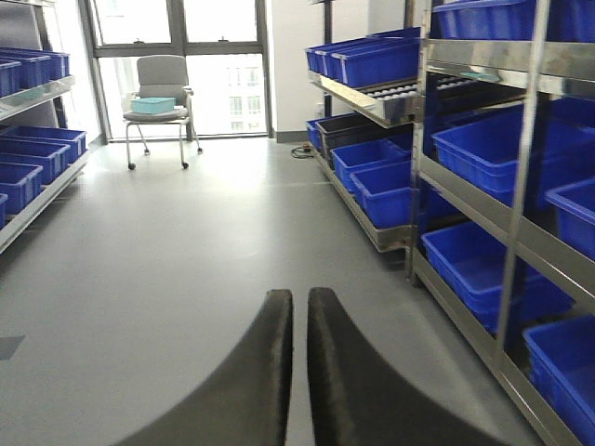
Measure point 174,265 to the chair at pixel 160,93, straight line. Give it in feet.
7.8 ft.
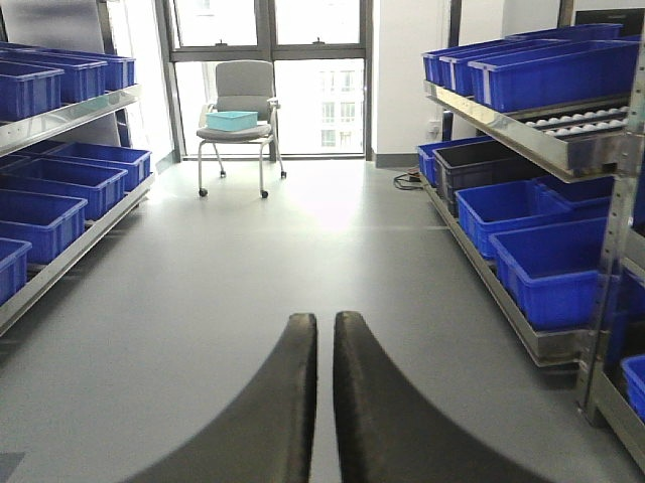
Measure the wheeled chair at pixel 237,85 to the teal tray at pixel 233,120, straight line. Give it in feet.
1.5 ft.
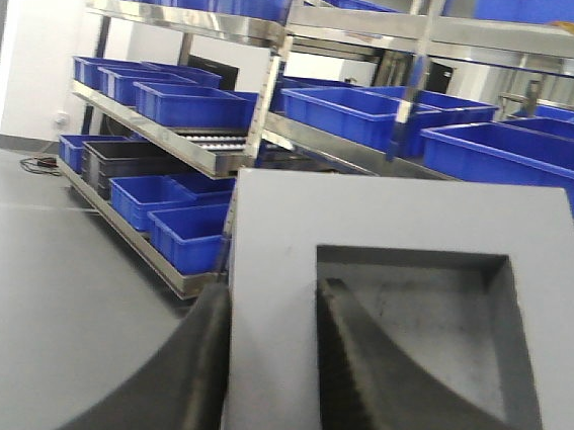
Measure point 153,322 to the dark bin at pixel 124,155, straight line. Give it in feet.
4.4 ft.
